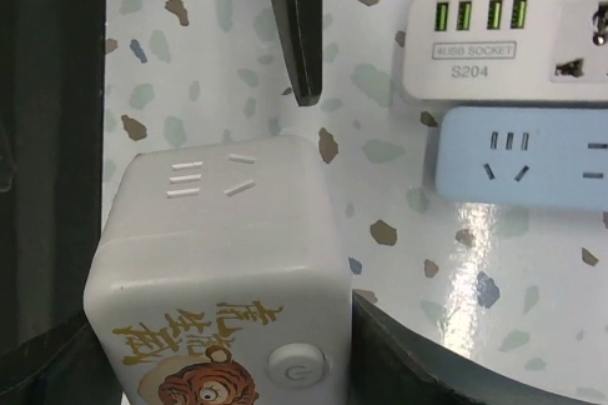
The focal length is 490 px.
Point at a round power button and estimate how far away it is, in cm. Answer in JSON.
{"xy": [297, 366], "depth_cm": 10.9}
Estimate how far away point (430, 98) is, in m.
0.23
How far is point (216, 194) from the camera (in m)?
0.12
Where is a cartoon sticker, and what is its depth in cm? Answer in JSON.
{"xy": [191, 353], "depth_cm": 10.9}
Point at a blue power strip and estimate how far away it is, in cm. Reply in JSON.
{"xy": [528, 160], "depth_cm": 22.0}
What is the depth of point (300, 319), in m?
0.10
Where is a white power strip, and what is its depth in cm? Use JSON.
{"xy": [508, 40], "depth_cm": 21.3}
